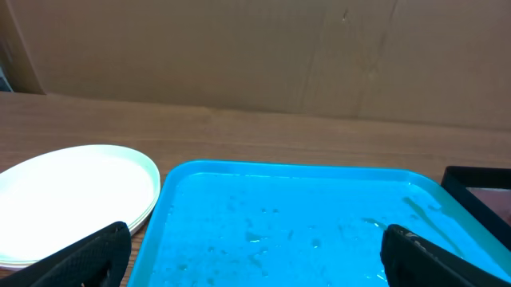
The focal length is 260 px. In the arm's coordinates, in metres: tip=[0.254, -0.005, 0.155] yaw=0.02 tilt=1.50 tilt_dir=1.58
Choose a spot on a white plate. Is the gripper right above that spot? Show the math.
White plate: at (82, 187)
Going straight down, the gripper lands: below the picture
Error right in the picture ≈ -0.205 m
Error up in the picture ≈ 0.191 m
Picture right, in the arm's axes = (cos(yaw), sin(yaw)) = (cos(0.02), sin(0.02)) = (1.000, 0.020)
Picture up, in the arm's axes = (-sin(yaw), cos(yaw)) = (-0.020, 1.000)
Move = error right × picture right + error up × picture up = -0.205 × (1.000, 0.020) + 0.191 × (-0.020, 1.000) = (-0.209, 0.187) m
Target = tip + move = (0.254, -0.005) + (-0.209, 0.187) = (0.045, 0.182) m
Distance to move = √((-0.209)² + 0.187²) = 0.280 m
Lined up (within 0.02 m)? 0.280 ≥ 0.02, so no
